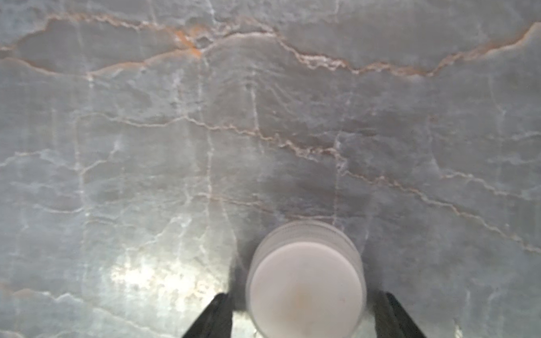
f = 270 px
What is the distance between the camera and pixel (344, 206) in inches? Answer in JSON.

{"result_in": 3.5}

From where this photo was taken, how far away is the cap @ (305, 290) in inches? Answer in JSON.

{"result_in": 3.2}

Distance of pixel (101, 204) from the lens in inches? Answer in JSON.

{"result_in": 4.1}

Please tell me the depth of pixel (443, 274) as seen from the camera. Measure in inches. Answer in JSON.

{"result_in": 3.5}

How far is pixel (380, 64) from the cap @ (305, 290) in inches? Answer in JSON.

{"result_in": 2.7}

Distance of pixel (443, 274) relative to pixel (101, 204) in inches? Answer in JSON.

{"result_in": 4.8}

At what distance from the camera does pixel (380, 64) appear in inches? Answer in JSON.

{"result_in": 3.1}

